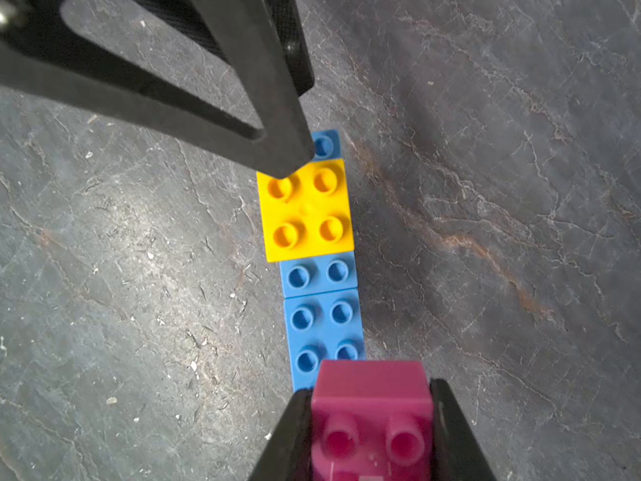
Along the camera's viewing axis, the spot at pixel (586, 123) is 19.8 cm out.
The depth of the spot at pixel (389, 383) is 9.3 cm.
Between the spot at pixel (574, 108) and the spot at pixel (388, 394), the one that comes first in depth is the spot at pixel (388, 394).
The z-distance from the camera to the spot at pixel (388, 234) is 21.2 cm.
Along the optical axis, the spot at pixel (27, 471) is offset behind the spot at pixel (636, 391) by 3.7 cm.
